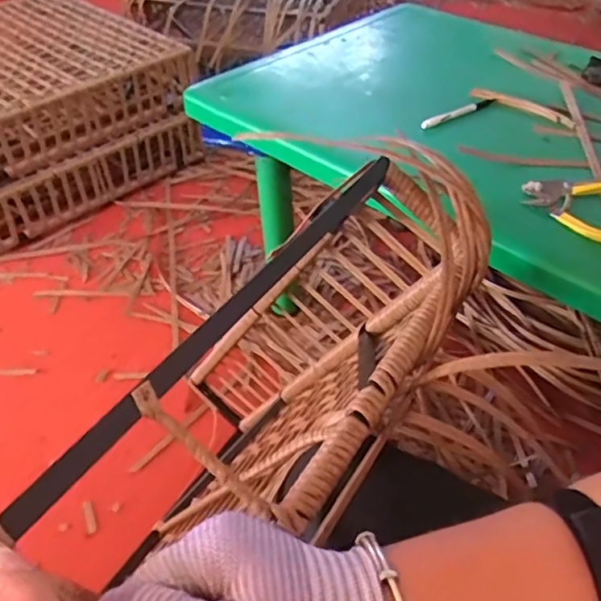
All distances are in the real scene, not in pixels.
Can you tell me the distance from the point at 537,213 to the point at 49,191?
1202 millimetres

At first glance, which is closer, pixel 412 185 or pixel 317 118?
pixel 412 185

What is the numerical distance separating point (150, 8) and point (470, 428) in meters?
1.71

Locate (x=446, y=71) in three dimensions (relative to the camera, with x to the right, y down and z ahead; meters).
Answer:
(0.222, -0.349, 0.879)

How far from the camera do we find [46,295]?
1.36 metres

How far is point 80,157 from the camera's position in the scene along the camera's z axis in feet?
4.79

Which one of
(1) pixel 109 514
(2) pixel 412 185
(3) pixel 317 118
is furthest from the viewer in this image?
(1) pixel 109 514

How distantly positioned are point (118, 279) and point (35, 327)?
197 mm

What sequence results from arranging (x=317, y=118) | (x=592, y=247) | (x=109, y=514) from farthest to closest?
(x=109, y=514) → (x=317, y=118) → (x=592, y=247)

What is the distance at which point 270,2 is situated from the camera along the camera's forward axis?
1.77 meters

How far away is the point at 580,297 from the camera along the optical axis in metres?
0.58

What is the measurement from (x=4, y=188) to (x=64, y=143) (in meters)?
0.17

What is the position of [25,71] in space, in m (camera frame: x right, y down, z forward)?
(-0.659, -0.551, 1.446)

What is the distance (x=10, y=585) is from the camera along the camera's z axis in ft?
0.81

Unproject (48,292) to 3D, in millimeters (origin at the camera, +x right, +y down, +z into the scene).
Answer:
(-564, -20, 1364)

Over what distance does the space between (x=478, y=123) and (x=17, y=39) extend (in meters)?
1.35

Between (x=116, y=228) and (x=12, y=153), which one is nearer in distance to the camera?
(x=12, y=153)

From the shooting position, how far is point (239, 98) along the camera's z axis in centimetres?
89.2

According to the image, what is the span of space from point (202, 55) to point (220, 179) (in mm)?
542

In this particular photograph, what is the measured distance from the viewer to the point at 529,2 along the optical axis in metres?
1.91

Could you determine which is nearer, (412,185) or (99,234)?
(412,185)

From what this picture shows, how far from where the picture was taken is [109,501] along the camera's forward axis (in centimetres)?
96.5

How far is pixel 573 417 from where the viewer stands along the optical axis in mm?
993
